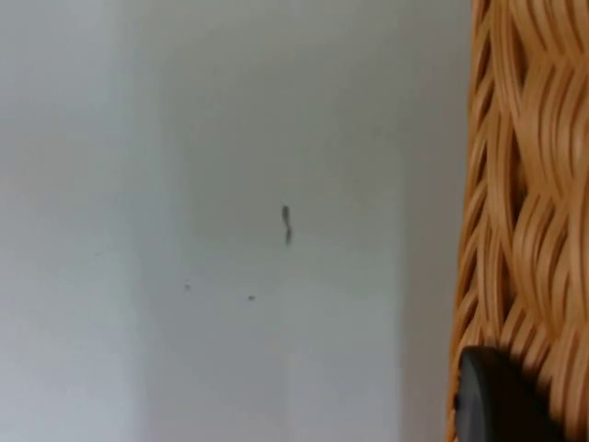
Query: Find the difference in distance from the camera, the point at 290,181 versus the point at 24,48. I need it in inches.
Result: 1.3
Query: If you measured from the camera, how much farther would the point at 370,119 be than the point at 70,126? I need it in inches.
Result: 1.1
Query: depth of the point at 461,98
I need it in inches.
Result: 7.7
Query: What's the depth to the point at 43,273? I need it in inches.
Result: 6.4
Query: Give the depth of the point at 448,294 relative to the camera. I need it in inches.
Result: 8.1
